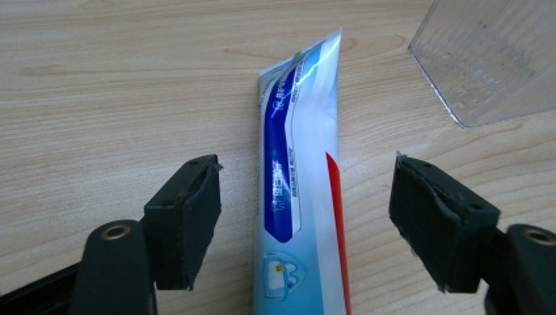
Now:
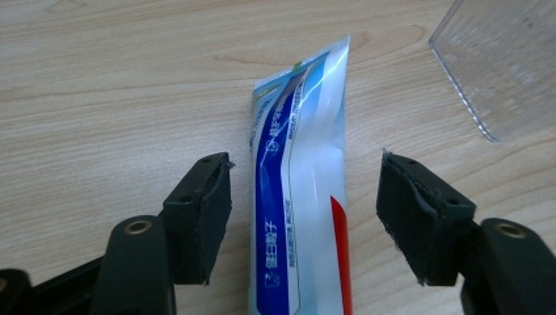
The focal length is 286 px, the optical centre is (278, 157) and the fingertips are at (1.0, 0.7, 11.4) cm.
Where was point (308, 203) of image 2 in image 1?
[308, 154]
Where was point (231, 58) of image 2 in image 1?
[239, 51]
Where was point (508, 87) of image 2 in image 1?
[474, 86]
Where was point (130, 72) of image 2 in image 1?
[151, 58]
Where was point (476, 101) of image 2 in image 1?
[449, 96]
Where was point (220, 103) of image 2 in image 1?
[230, 86]
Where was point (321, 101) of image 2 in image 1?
[318, 76]
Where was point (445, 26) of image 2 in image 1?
[420, 35]
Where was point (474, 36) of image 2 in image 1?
[443, 41]
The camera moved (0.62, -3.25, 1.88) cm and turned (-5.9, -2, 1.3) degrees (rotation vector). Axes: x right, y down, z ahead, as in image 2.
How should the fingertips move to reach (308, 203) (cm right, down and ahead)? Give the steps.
Match in image 1: (308, 154)
Lens distortion: small
Without the rotation = (308, 154) rotated by (5.9, 2, -1.3) degrees = (318, 124)
Parallax in y = 124 − 203 = -79 px
Pixels from centre = 124 − 157 = -33 px
Depth = (focal length × move down − pixels from centre × move ahead) ÷ parallax = (286 × (-3.25) − (-33) × 1.88) ÷ (-79) = (-929.5 − (-62.04)) ÷ (-79) = -867.46 ÷ (-79) = 11.0 cm
Right of the camera = (x − centre x) × depth ÷ focal length = (308 − 278) × 11.0 ÷ 286 = 1.2 cm
Down from the camera = (y − centre y) × depth ÷ focal length = (203 − 157) × 11.0 ÷ 286 = 1.8 cm
Offset = (right, down, depth) − fingertips = (1.2, 1.8, 11.0) − (1.0, 0.7, 11.4) = (0.2, 1.1, -0.4) cm
Between the fingers? yes
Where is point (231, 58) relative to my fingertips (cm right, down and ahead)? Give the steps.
Match in image 1: (239, 51)
Lens distortion: small
Without the rotation = (239, 51) rotated by (5.9, 2, -1.3) degrees = (245, 17)
Parallax in y = 17 − 58 = -41 px
Pixels from centre = 17 − 157 = -140 px
Depth = (focal length × move down − pixels from centre × move ahead) ÷ parallax = (286 × (-3.25) − (-140) × 1.88) ÷ (-41) = (-929.5 − (-263.2)) ÷ (-41) = -666.3 ÷ (-41) = 16.3 cm
Right of the camera = (x − centre x) × depth ÷ focal length = (231 − 278) × 16.3 ÷ 286 = -2.7 cm
Down from the camera = (y − centre y) × depth ÷ focal length = (58 − 157) × 16.3 ÷ 286 = -5.6 cm
Offset = (right, down, depth) − fingertips = (-2.7, -5.6, 16.3) − (1.0, 0.7, 11.4) = (-3.7, -6.3, 4.9) cm
Between the fingers? no
